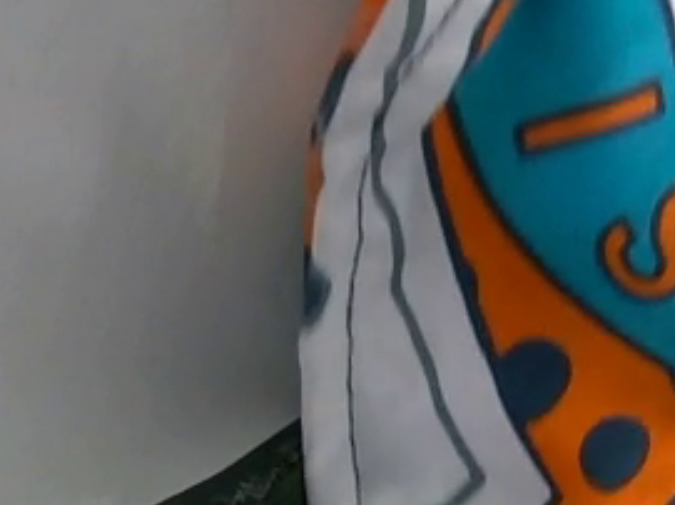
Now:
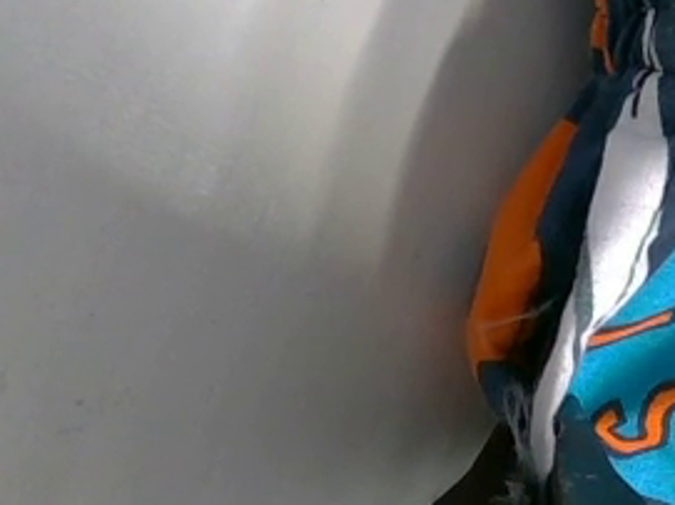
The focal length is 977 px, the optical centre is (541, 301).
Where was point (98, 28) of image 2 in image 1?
out of view
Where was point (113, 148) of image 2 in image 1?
out of view
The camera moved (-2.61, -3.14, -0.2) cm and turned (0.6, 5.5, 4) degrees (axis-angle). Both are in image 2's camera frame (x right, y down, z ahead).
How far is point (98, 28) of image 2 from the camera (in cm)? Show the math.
Match in image 1: out of view, so can't triangulate
Depth ~ 9.0 cm
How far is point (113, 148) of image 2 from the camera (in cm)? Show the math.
Match in image 1: out of view, so can't triangulate
Depth ~ 9.5 cm
